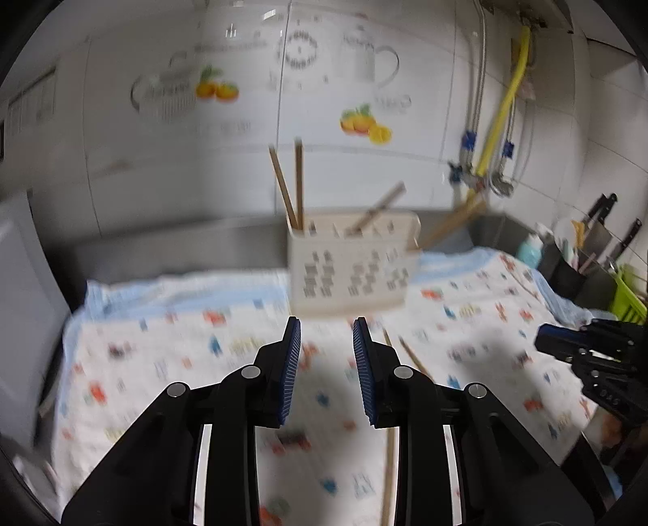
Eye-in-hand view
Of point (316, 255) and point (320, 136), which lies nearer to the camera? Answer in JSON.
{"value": "point (316, 255)"}
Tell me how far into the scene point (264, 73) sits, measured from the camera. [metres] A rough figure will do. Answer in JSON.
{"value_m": 0.28}
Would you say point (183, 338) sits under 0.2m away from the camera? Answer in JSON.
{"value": false}
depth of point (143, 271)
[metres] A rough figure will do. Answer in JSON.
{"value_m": 0.34}
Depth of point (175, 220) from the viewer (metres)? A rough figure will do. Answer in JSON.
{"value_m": 0.35}
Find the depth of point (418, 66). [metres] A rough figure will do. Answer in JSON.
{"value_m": 0.33}
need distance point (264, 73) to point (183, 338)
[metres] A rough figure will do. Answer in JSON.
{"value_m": 0.40}
